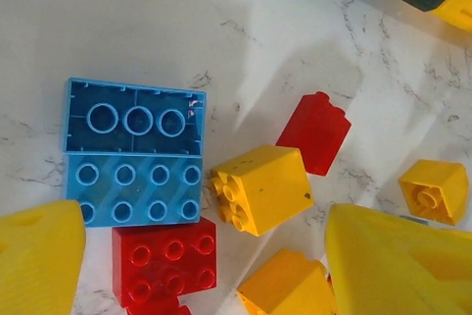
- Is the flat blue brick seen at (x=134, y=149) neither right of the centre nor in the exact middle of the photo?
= yes
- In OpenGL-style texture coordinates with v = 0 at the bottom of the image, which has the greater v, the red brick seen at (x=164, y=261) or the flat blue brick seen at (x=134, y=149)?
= the flat blue brick
